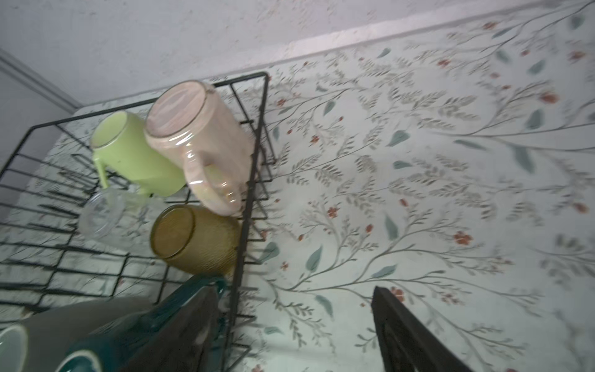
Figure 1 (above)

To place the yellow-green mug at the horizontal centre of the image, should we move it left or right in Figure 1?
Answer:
right
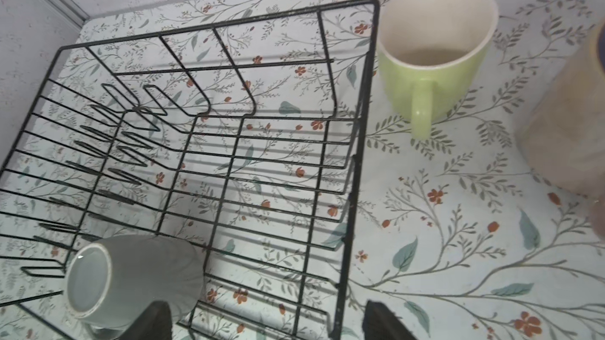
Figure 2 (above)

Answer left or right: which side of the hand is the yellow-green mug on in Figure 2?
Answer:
right
